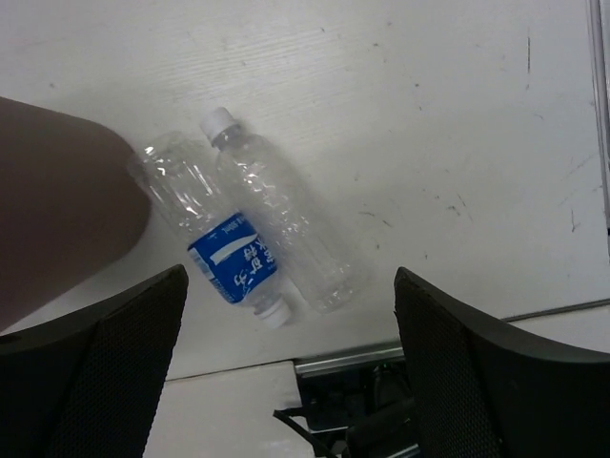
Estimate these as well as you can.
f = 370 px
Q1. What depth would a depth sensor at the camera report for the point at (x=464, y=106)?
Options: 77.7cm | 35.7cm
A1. 35.7cm

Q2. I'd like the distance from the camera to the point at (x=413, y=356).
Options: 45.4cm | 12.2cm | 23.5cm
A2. 12.2cm

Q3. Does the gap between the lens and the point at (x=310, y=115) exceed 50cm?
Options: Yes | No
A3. No

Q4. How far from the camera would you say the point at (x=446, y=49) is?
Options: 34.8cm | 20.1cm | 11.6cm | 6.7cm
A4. 34.8cm

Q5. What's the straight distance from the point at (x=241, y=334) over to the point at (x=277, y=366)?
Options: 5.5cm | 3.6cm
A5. 5.5cm

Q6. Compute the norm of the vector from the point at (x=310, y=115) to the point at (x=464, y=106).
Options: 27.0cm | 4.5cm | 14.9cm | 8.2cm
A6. 14.9cm

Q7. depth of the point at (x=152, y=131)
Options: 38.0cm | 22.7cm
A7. 38.0cm

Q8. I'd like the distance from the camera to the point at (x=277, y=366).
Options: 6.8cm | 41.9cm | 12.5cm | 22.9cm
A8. 41.9cm

